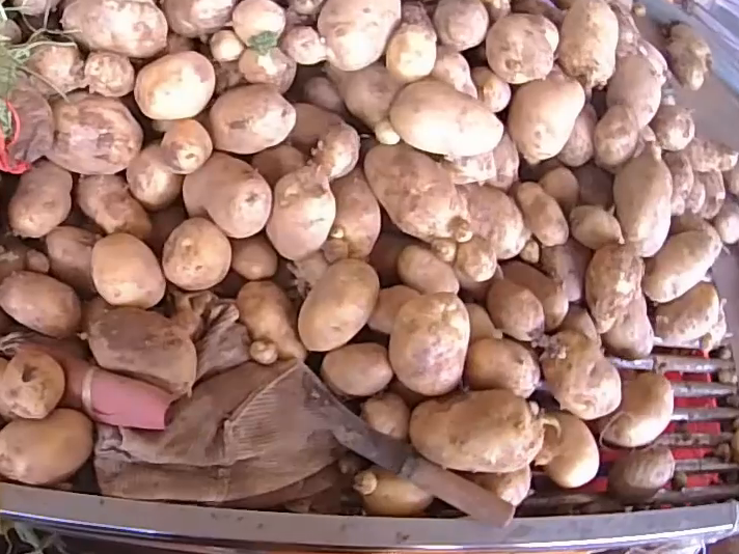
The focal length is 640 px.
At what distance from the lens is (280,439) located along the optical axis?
0.517 m

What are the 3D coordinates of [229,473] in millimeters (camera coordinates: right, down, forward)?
(-107, 158, 487)

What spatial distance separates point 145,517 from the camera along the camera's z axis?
1.479ft

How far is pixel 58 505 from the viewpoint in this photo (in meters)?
0.432

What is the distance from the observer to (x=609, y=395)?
1.888ft

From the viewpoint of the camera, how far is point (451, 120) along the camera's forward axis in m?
0.542

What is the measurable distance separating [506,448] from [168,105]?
1.307 feet

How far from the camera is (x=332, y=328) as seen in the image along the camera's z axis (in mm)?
537

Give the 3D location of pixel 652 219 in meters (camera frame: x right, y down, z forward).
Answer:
(0.296, -0.058, 0.603)

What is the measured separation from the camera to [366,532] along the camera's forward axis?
0.490 meters

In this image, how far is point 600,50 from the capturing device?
62.0cm

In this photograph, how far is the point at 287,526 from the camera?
47.7 cm

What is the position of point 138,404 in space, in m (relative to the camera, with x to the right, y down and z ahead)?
(-0.176, 0.100, 0.462)
